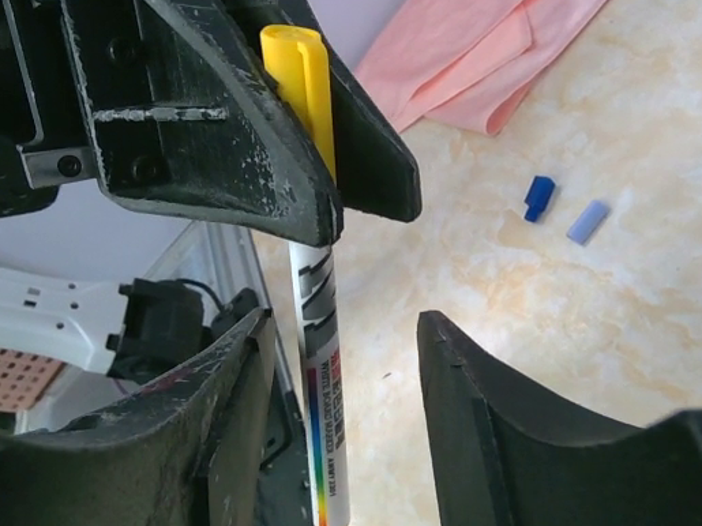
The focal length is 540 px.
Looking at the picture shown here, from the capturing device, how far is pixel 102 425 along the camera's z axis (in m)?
0.074

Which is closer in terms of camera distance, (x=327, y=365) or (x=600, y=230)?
(x=327, y=365)

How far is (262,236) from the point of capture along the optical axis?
0.641 meters

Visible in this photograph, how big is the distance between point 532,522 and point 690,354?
283mm

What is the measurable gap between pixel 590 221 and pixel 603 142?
2.64 inches

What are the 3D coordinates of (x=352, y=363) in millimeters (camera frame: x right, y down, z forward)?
(1, 86, 461)

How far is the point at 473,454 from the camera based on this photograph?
0.087 metres

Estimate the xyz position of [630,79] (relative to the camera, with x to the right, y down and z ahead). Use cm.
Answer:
(20.5, -13.4, 38.0)

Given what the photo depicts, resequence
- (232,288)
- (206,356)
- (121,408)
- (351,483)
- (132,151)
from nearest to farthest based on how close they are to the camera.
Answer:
1. (121,408)
2. (206,356)
3. (132,151)
4. (351,483)
5. (232,288)

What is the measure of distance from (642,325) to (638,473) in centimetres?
30.8

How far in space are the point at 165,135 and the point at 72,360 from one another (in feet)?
1.152

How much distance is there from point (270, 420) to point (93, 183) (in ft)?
1.348

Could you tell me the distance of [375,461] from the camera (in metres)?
0.404

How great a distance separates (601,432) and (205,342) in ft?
1.519

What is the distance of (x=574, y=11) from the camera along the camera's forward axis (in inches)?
17.22

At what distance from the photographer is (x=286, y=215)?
101mm

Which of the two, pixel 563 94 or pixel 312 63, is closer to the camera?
pixel 312 63

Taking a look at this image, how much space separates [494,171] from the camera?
435 millimetres

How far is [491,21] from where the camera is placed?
504 mm

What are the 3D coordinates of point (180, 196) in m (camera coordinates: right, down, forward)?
(-0.042, -0.016, 0.131)

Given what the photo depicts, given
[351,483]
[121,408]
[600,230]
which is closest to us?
[121,408]

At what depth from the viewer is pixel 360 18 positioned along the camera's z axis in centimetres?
65.2

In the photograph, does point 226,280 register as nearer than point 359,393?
No
